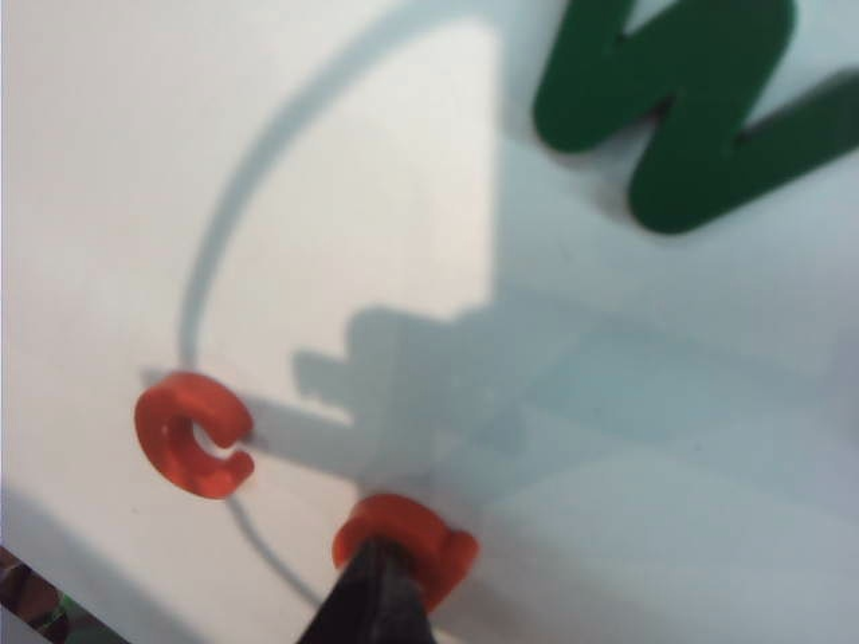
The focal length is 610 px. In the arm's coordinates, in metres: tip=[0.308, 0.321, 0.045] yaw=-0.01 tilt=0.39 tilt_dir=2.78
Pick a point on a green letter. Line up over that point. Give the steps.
Green letter: pixel (685, 102)
Spot straight below the gripper: (401, 524)
Error right in the image ≈ 0.033 m
Error up in the image ≈ 0.068 m
Image right, in the arm's axes = (cos(yaw), sin(yaw)) = (cos(-0.01), sin(-0.01)) = (1.000, -0.010)
Image up, in the arm's axes = (-sin(yaw), cos(yaw)) = (0.010, 1.000)
Move = error right * image right + error up * image up = 0.033 * (1.000, -0.010) + 0.068 * (0.010, 1.000) = (0.034, 0.068) m
Target = tip + move = (0.308, 0.321) + (0.034, 0.068) = (0.342, 0.389) m
Length of the move = sqrt(0.034^2 + 0.068^2) = 0.076 m
Already lined up (within 0.02 m)? 0.076 >= 0.02, so no
